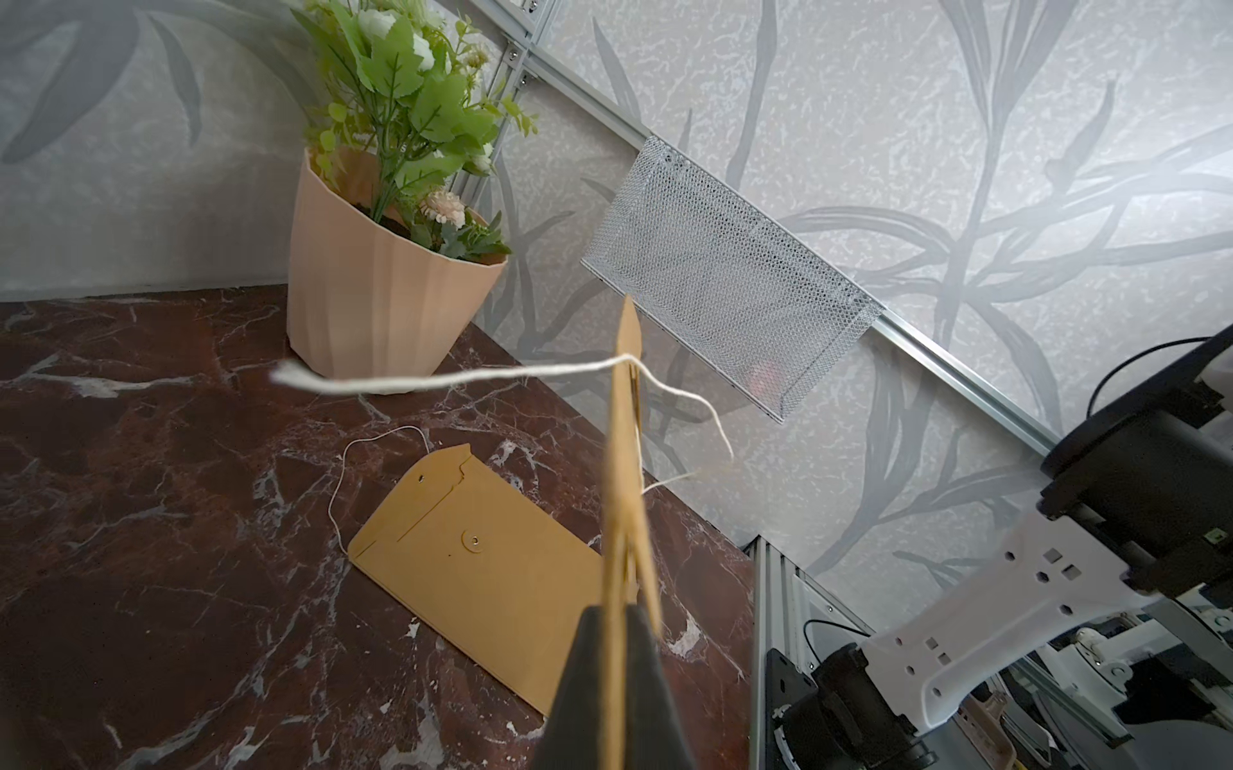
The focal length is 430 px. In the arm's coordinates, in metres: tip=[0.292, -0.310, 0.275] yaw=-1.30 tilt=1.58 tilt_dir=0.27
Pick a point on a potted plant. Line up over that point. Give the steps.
Potted plant: at (395, 268)
Where the gripper would land: (614, 627)
Gap right in the picture ≈ -0.166 m
Gap up in the picture ≈ 0.324 m
Picture right, in the arm's axes = (cos(yaw), sin(yaw)) = (cos(-1.30), sin(-1.30)) = (0.267, -0.964)
Picture up, in the arm's axes = (-sin(yaw), cos(yaw)) = (0.964, 0.267)
Move = gap right × picture right + gap up × picture up = -0.166 × (0.267, -0.964) + 0.324 × (0.964, 0.267) = (0.268, 0.247) m
Target = tip + move = (0.292, -0.310) + (0.268, 0.247) = (0.560, -0.063) m
Distance to move = √(0.268² + 0.247²) = 0.364 m
Lined up before the move (within 0.02 m)? 0.364 ≥ 0.02, so no
